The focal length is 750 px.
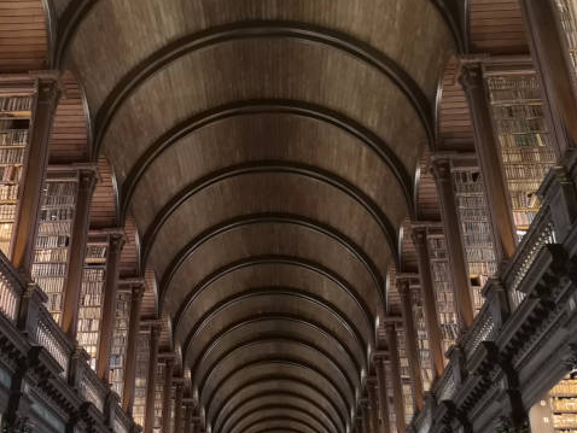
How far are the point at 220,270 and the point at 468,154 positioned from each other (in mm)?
12061

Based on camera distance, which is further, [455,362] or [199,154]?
[199,154]

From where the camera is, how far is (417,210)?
16.2 m

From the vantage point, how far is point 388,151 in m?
16.9

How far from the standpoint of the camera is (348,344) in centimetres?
2797

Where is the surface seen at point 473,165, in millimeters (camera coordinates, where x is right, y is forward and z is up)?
(3302, 13852, 899)

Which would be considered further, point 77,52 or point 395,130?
point 395,130

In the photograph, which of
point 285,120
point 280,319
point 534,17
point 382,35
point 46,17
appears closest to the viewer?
point 534,17

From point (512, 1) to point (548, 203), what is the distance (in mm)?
4906

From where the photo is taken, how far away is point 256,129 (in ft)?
60.8

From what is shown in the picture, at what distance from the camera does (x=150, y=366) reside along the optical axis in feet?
62.8

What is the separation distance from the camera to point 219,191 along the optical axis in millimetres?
20444

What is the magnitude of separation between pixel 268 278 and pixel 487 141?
16471 millimetres

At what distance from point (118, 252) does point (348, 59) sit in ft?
20.3

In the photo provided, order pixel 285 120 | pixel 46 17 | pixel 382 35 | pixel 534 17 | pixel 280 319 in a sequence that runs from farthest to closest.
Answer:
pixel 280 319
pixel 285 120
pixel 382 35
pixel 46 17
pixel 534 17

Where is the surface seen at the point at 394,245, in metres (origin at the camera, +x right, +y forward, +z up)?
(2.57, 18.69, -0.72)

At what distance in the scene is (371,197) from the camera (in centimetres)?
1931

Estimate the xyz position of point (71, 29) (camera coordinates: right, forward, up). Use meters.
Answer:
(-3.47, 11.87, 2.99)

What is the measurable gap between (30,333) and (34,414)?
3.81 feet

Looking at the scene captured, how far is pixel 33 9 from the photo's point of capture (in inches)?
441

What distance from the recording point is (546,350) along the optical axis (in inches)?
340

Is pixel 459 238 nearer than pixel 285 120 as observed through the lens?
Yes

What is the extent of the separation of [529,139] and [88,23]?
734 centimetres
